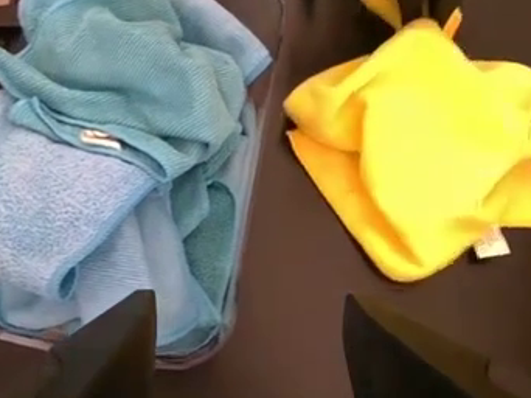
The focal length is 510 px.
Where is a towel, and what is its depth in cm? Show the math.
Position in the image: (438, 174)
Endpoints: (328, 203), (520, 64)
Apparent span = sqrt((520 - 328)**2 + (203 - 64)**2) = 237 px
Actual span ~ 17.4 cm
Depth = focal length * actual span / apparent span = 510 * 17.4 / 237 = 37.4 cm
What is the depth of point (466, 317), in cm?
35.6
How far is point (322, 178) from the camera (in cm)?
39.3
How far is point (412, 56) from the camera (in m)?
0.372
